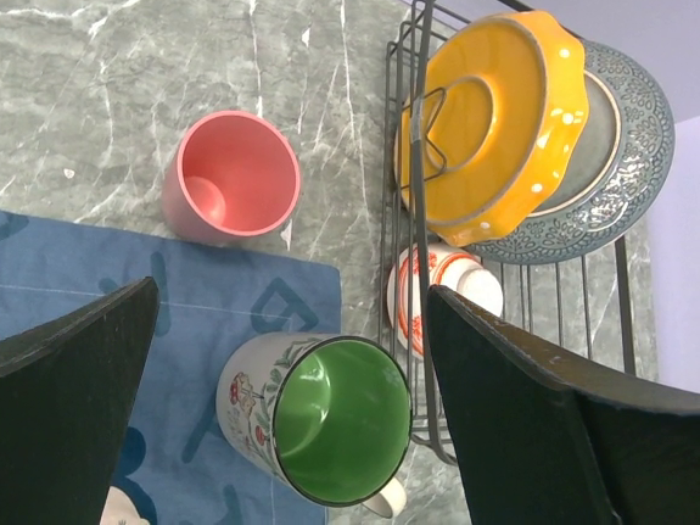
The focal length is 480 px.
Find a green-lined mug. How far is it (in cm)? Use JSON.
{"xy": [314, 406], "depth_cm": 38.8}
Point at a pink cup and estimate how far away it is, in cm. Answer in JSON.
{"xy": [233, 174], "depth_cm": 36.0}
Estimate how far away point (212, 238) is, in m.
0.307
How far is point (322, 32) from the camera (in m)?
0.471
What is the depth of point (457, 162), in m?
0.385
